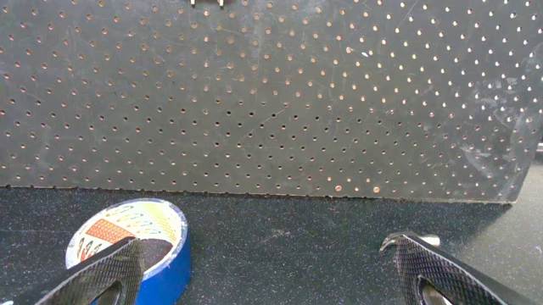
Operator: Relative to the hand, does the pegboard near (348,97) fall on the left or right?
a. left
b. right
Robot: b
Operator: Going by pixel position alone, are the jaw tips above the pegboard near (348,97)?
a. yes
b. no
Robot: b
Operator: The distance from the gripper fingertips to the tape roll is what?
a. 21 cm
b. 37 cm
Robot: a
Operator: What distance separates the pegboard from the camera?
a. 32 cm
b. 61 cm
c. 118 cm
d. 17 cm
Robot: a
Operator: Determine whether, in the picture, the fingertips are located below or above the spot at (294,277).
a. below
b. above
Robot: b
